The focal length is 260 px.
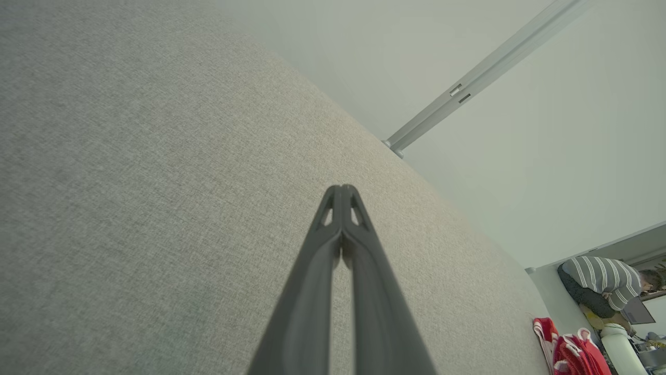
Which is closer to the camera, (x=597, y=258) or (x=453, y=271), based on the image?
(x=453, y=271)

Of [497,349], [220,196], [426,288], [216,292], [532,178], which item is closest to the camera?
[216,292]

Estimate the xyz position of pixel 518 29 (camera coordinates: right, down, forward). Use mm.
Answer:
(427, -346, 565)

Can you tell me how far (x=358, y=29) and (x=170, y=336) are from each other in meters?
0.664

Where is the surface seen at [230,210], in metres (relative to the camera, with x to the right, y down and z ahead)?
(-0.074, 0.022, 0.184)

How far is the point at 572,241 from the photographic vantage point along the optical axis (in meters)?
0.993

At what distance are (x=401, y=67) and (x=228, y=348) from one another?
2.229 ft

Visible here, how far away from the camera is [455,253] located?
36.8 cm

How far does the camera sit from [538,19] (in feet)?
1.788

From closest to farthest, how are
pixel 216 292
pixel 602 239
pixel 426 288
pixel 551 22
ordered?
pixel 216 292 → pixel 426 288 → pixel 551 22 → pixel 602 239

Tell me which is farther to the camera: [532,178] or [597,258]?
[597,258]

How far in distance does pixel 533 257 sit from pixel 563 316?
136.8 cm

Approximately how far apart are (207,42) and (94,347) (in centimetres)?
28.6

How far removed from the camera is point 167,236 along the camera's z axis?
0.152 metres

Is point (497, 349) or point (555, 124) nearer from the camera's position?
point (497, 349)

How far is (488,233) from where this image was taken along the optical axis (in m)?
1.017

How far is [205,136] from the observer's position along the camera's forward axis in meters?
0.205

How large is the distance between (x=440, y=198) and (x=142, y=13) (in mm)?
498

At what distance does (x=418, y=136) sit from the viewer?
77.8 centimetres

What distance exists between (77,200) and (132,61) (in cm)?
12.8

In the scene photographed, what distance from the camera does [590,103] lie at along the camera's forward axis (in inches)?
25.46

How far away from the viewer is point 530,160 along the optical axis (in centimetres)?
78.2

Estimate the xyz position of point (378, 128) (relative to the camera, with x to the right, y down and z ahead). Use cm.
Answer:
(14.0, -15.5, 77.6)
